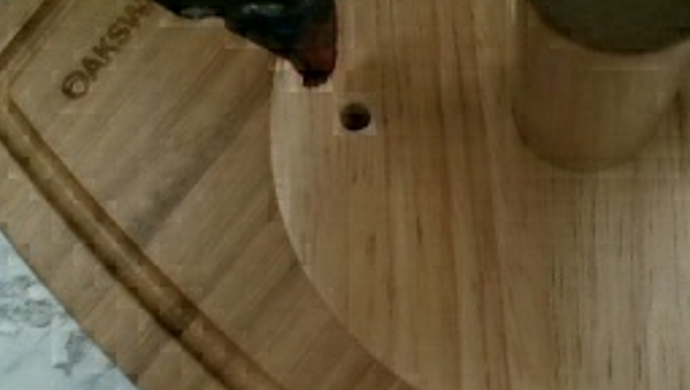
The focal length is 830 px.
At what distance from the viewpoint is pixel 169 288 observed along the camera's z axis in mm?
216

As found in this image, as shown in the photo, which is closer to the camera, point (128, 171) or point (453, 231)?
point (453, 231)

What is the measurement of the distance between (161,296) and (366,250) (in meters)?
0.063

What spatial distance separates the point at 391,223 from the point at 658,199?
57 millimetres

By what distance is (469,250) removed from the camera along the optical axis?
17.9 cm

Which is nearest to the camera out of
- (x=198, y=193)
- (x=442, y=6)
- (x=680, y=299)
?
(x=680, y=299)

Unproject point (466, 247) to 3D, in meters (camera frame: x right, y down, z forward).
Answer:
(0.026, 0.011, 0.180)

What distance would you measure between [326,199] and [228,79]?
0.056 m

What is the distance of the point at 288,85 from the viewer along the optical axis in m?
0.195

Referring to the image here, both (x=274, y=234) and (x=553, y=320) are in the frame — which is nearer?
(x=553, y=320)

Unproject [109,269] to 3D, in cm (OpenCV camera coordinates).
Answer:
(-6.1, 2.0, 22.0)

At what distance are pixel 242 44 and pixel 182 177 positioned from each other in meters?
0.039

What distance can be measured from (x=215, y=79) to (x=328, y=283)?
73 mm

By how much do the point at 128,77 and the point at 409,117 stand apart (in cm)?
8.6

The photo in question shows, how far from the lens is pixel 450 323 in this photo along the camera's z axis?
0.177 metres

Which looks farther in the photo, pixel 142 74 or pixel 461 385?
pixel 142 74

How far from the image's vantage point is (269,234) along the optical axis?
21.4 centimetres

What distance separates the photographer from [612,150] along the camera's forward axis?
163 millimetres

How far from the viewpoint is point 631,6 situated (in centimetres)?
11.7

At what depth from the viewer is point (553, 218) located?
0.582 ft

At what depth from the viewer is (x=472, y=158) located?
0.603ft

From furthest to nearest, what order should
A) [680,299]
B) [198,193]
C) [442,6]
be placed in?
[198,193] → [442,6] → [680,299]

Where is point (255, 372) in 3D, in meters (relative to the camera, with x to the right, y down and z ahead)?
(-0.022, 0.044, 0.207)
